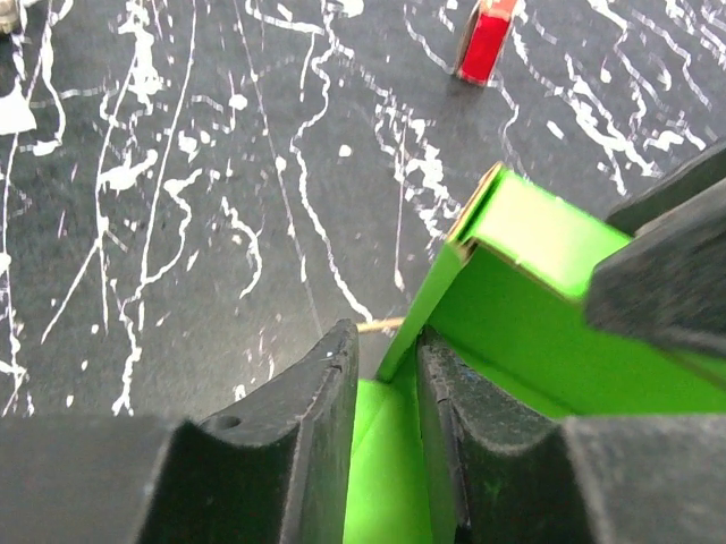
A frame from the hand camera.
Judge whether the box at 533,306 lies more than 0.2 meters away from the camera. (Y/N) N
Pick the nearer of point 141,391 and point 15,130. Point 141,391
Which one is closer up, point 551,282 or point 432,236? Point 551,282
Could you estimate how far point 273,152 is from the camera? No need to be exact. Approximately 0.20 meters
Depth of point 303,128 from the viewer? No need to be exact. Approximately 0.20 meters
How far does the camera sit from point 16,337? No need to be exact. Approximately 0.15 meters
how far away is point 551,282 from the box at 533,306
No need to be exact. Approximately 0.04 meters
